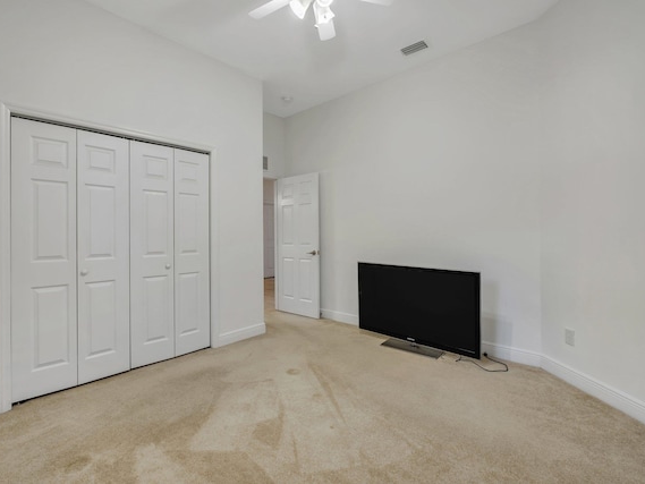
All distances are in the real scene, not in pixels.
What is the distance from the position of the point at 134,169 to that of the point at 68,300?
1186 mm

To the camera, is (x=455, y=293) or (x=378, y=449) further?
(x=455, y=293)

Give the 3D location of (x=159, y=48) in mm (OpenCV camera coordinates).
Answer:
(-1501, -1777, 2855)

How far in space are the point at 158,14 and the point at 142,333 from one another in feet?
8.98

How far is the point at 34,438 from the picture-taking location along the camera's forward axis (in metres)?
1.79

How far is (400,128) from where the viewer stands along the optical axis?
3724 mm

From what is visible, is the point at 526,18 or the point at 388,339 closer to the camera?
the point at 526,18

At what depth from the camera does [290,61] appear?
3.34 m

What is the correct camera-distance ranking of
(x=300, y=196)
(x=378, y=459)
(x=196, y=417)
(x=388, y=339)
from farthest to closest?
(x=300, y=196) → (x=388, y=339) → (x=196, y=417) → (x=378, y=459)

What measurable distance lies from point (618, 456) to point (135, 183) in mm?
3754

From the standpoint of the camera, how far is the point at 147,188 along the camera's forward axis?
2.81 m

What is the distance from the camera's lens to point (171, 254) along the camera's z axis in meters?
2.98

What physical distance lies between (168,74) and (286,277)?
2.94 m

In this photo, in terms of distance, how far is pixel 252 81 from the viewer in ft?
11.9

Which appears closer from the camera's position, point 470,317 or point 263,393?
point 263,393

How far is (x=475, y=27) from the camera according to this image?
291cm

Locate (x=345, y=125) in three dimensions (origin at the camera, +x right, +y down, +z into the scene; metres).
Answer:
(0.29, -1.55, 4.23)

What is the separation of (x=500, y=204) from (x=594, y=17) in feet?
4.85

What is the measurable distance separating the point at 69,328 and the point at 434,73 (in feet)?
13.6

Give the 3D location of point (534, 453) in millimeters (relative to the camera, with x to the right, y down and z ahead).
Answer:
(1136, 1140, 1746)

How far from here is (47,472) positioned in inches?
60.4

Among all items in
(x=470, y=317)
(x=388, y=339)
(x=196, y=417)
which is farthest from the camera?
(x=388, y=339)

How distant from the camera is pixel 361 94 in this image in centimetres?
406
